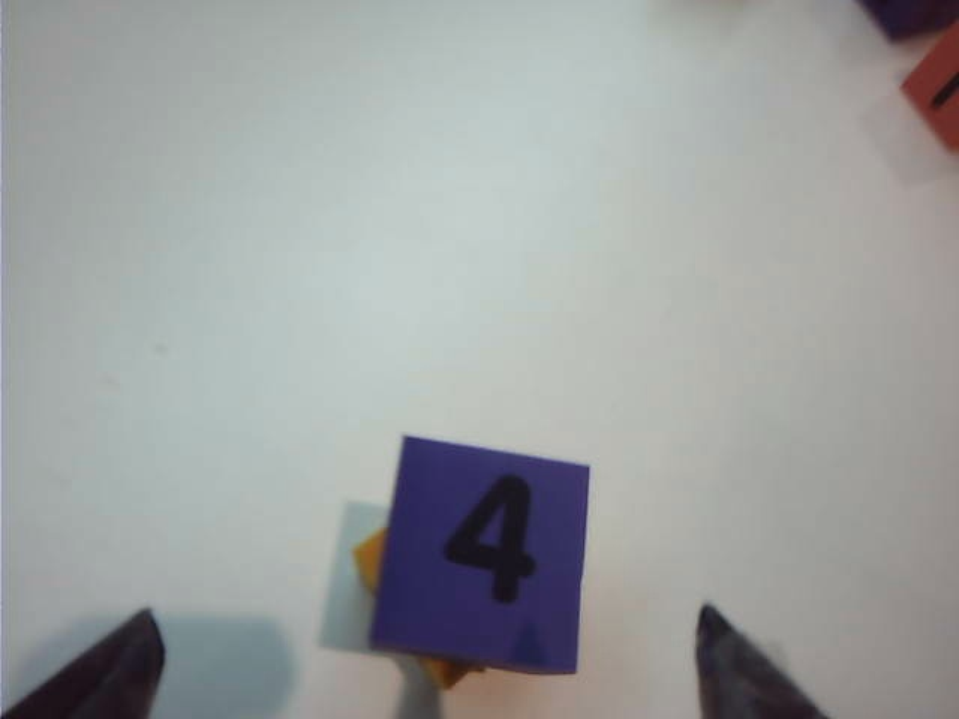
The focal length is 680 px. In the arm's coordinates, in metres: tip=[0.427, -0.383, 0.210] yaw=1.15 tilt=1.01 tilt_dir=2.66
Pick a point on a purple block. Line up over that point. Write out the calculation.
Purple block: at (484, 554)
Spot straight below the gripper: (414, 695)
Error right in the picture ≈ 0.014 m
Error up in the picture ≈ 0.027 m
Picture right, in the arm's axes = (cos(yaw), sin(yaw)) = (cos(1.15), sin(1.15)) = (0.408, 0.913)
Picture up, in the arm's axes = (-sin(yaw), cos(yaw)) = (-0.913, 0.408)
Move = error right · picture right + error up · picture up = 0.014 · (0.408, 0.913) + 0.027 · (-0.913, 0.408) = (-0.019, 0.024) m
New position = tip + move = (0.427, -0.383) + (-0.019, 0.024) = (0.408, -0.359) m
Distance to move = √((-0.019)² + 0.024²) = 0.031 m
Lined up before the move (within 0.02 m)? 0.031 ≥ 0.02, so no
